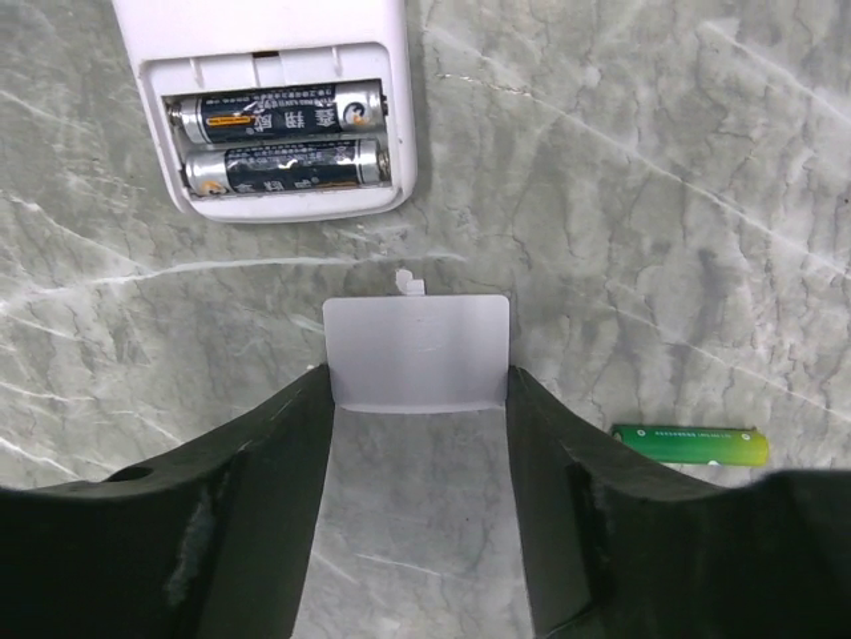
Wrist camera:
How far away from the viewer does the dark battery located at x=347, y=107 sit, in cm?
10.6 cm
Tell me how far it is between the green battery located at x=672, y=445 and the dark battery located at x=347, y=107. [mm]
126 mm
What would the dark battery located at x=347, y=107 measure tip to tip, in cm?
4.5 cm
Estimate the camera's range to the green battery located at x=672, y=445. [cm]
15.1 cm
